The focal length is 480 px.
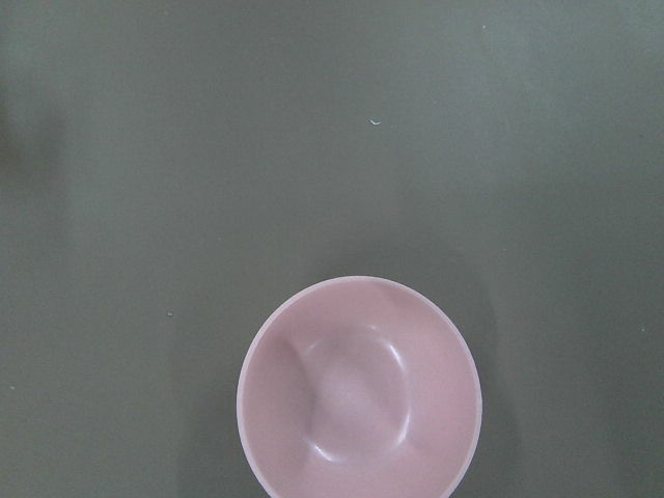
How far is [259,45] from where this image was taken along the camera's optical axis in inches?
13.99

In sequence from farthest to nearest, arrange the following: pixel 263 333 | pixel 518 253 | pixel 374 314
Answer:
1. pixel 518 253
2. pixel 374 314
3. pixel 263 333

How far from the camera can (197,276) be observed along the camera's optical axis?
0.311m

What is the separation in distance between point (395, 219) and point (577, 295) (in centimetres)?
14.0

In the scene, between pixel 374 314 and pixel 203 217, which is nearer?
pixel 374 314

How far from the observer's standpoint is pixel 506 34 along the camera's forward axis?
0.386 m

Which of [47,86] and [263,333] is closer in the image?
[263,333]

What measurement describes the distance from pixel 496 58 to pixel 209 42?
22.0cm

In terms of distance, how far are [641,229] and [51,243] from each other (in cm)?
41.3

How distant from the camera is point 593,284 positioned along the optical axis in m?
0.345

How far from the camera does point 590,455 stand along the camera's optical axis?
315mm

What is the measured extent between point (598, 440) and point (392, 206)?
0.677ft

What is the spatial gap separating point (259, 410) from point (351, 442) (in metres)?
0.063

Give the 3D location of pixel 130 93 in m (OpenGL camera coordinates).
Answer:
(-0.140, 0.109, -0.334)

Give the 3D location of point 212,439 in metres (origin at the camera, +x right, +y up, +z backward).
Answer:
(-0.072, -0.112, -0.289)

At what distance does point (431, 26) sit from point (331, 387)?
0.284 m

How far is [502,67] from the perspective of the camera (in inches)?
14.87

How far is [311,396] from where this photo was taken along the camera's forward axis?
29.2 centimetres

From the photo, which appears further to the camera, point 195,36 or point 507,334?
point 195,36

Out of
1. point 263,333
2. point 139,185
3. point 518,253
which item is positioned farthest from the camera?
point 518,253

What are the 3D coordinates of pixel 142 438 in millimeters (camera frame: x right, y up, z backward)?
(-112, -110, -285)

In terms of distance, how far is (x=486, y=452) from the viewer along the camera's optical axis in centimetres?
30.7

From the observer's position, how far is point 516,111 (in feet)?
1.214
